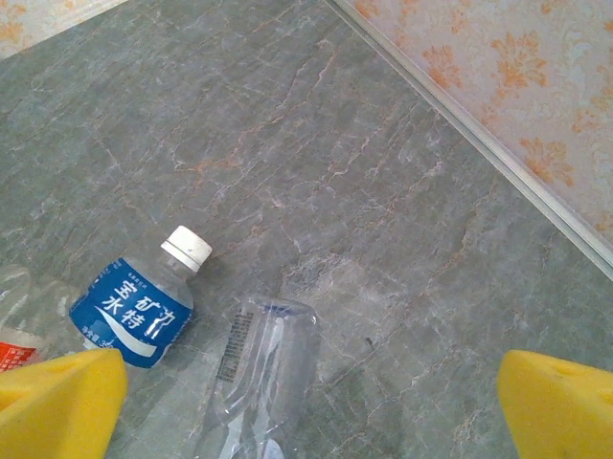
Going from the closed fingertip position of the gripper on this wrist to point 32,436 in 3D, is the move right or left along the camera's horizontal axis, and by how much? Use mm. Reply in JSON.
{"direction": "left", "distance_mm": 48}

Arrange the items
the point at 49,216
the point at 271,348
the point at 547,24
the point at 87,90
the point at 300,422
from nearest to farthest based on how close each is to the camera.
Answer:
the point at 271,348
the point at 300,422
the point at 547,24
the point at 49,216
the point at 87,90

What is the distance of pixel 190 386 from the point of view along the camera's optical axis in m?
0.263

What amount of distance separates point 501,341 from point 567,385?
0.210 meters

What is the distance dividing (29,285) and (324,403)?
0.214 m

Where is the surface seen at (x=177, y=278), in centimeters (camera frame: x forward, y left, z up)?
(25.2, 9.0, -3.5)

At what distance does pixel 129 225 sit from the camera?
31.8 centimetres

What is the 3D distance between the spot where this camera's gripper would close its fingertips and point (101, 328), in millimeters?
181

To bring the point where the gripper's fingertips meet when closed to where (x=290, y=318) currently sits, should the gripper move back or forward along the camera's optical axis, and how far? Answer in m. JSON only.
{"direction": "forward", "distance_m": 0.149}

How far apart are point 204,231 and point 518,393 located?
264mm

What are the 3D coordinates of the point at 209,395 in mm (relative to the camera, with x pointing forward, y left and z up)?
(260, 71, -118)

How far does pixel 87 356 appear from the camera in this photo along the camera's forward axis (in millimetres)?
83

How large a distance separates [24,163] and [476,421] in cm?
43.8

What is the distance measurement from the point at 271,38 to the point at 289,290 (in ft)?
0.882

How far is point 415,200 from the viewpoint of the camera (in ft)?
0.999

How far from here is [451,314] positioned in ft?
0.878

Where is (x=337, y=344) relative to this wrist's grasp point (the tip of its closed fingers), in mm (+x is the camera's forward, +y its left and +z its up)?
(172, -19, -49)

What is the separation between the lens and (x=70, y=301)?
263 mm

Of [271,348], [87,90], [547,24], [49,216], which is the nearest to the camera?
[271,348]

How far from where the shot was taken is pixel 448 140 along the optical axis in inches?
12.75

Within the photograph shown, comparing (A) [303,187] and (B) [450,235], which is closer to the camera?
(B) [450,235]

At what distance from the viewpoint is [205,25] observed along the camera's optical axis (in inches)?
16.02

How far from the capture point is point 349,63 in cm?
36.8

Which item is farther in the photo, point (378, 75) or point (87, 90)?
point (87, 90)

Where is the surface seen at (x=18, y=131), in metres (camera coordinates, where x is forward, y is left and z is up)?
(0.370, 0.291, 0.095)

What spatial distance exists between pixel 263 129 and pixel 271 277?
5.55 inches

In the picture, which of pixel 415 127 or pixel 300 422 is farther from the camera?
pixel 415 127
